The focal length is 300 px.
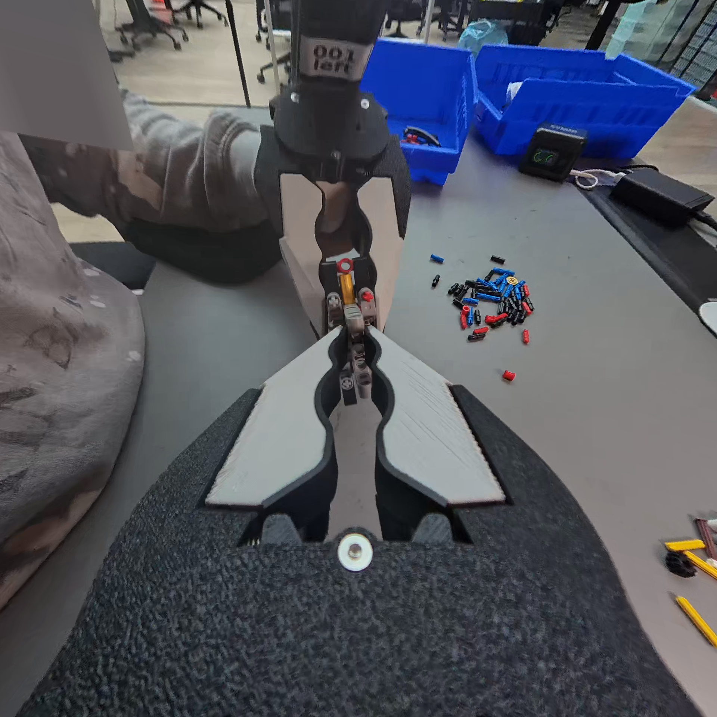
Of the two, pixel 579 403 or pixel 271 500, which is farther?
pixel 579 403

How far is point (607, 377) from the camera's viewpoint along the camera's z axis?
0.885ft

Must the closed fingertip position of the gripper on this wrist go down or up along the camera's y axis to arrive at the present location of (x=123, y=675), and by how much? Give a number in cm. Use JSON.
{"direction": "down", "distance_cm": 5.6}

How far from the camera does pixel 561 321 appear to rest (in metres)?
0.31

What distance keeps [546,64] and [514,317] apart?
0.62m

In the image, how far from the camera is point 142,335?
259mm

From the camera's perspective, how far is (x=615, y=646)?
0.147 feet

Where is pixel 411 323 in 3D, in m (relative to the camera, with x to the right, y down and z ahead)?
(0.052, -0.034, 0.296)

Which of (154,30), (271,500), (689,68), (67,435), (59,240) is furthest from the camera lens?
(689,68)

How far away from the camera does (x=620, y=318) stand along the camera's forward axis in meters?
0.31

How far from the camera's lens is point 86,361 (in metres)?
0.21

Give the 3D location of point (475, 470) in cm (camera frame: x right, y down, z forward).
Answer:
(2.7, 2.6, 7.0)

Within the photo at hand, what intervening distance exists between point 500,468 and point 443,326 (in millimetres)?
237

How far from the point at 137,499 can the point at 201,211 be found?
0.850ft

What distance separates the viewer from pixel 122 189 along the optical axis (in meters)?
0.28

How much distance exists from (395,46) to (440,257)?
0.47 m

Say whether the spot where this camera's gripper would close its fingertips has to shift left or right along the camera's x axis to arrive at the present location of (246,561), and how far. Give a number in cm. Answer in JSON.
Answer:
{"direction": "left", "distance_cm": 1.9}

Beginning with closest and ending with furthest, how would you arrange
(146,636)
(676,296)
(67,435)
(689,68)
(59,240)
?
1. (146,636)
2. (67,435)
3. (59,240)
4. (676,296)
5. (689,68)

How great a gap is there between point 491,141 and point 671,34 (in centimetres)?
581.3

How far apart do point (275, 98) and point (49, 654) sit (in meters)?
0.33

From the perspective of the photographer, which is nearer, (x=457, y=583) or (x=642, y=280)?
(x=457, y=583)

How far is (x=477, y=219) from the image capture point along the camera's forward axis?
408 millimetres

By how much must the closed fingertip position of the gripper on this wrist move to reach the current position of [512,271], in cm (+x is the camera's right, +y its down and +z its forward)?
(17.9, -8.7, 19.7)

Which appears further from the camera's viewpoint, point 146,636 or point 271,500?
point 271,500

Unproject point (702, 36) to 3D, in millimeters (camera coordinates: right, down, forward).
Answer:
(3786, -3551, 3313)

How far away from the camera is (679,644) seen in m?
0.17

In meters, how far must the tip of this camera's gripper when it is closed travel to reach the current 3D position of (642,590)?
0.23
